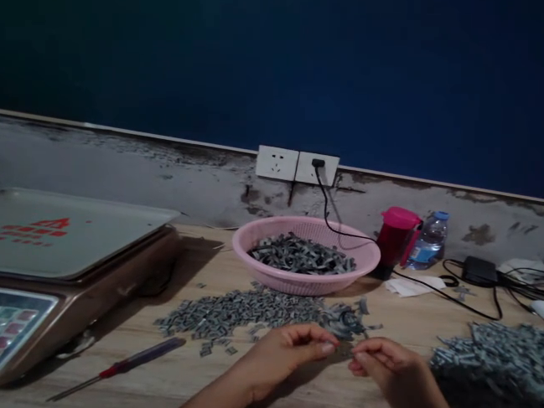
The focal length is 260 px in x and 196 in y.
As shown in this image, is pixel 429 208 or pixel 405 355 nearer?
pixel 405 355

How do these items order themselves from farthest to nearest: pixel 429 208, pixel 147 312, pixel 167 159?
pixel 167 159
pixel 429 208
pixel 147 312

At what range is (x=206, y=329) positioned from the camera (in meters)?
0.388

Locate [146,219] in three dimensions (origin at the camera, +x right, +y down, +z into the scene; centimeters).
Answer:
(-21.3, 4.1, 53.1)

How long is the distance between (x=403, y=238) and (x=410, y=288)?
0.152 meters

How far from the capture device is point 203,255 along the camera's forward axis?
0.605 meters

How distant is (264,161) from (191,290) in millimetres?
378

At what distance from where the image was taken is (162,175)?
71.2 cm

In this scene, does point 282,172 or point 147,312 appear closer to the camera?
point 147,312

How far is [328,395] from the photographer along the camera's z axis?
27.4 centimetres

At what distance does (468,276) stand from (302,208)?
1.522 ft

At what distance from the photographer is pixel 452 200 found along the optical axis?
56.6cm

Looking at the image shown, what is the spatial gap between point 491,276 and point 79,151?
3.377ft

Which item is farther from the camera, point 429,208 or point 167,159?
point 167,159

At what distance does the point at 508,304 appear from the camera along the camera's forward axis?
44.7 cm

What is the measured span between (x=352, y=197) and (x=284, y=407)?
0.521 metres

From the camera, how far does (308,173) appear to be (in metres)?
0.611

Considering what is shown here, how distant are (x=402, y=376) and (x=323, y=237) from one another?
0.437m

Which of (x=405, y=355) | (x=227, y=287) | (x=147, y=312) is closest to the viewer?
(x=405, y=355)

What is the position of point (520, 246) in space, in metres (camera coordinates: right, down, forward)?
(0.677, 0.148, 0.579)

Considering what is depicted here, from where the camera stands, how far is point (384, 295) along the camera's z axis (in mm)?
468

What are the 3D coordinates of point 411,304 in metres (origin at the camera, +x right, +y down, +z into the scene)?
(0.269, 0.260, 0.443)

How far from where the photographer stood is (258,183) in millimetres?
661
